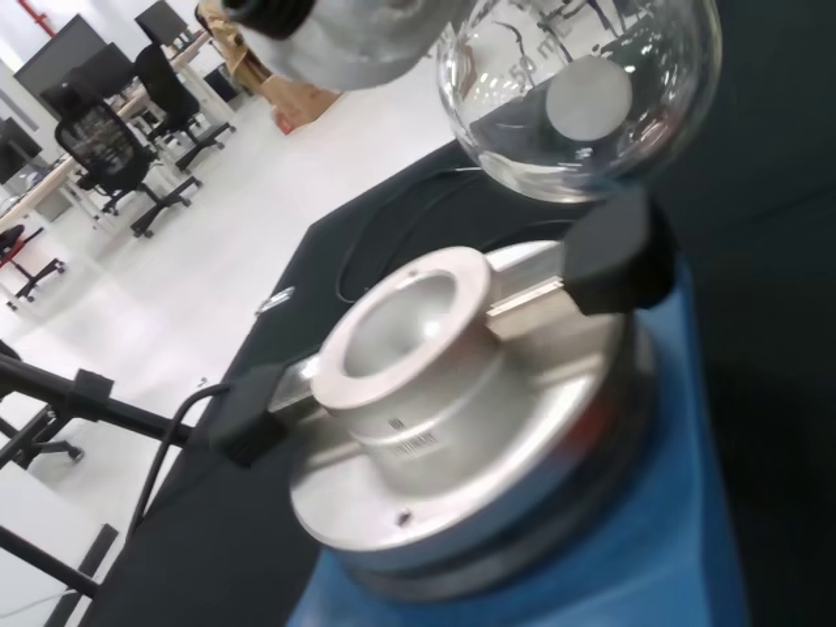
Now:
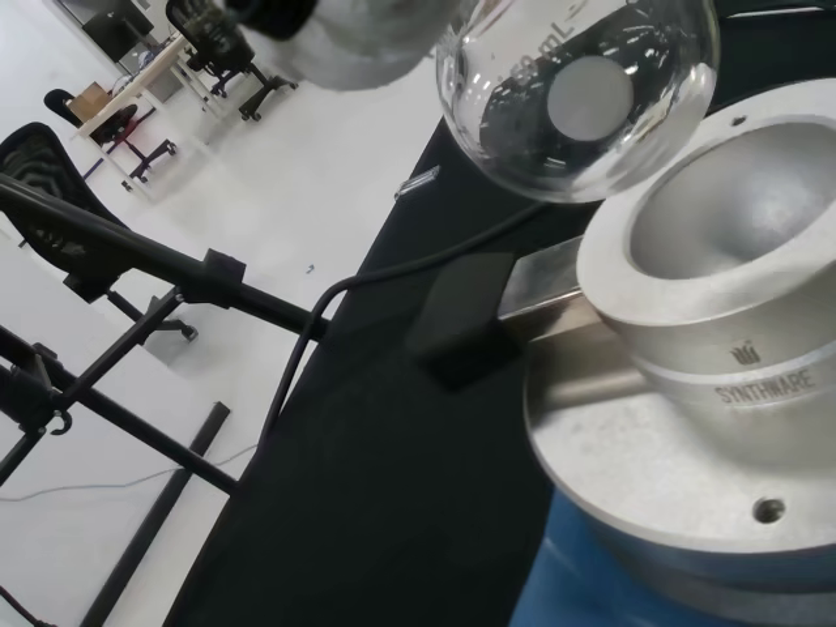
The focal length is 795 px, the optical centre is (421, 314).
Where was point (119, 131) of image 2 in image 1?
[5, 251]
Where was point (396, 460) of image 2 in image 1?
[238, 542]
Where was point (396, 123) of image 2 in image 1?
[287, 237]
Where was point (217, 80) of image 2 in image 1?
[108, 199]
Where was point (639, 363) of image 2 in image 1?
[353, 436]
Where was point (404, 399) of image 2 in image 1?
[248, 490]
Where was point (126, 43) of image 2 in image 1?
[13, 165]
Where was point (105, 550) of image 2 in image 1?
out of view
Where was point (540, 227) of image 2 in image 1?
hidden
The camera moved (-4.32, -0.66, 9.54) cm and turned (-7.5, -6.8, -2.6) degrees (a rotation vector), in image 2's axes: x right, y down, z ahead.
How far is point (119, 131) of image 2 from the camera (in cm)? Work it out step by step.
In image 1: (5, 251)
Lens distortion: small
With the camera's turn undone = (5, 251) rotated by (7.5, 6.8, 2.6) degrees = (117, 134)
Parallax in y = 134 - 131 = 3 px, too small to triangulate
Depth by eye ~ 596.4 cm
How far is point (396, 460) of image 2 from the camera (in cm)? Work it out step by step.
In image 1: (238, 542)
Lens distortion: small
With the camera's turn undone = (238, 542) rotated by (7.5, 6.8, 2.6) degrees = (332, 423)
Parallax in x = 332 - 396 = -64 px
Pixels from centre = 332 - 421 = -89 px
Depth = (focal length * move right - pixels from centre * move ahead) / parallax = (795 * (-4.32) - (-89) * 9.54) / (-64) = (-3434.4 - (-849.06)) / (-64) = -2585.34 / (-64) = 40.4 cm
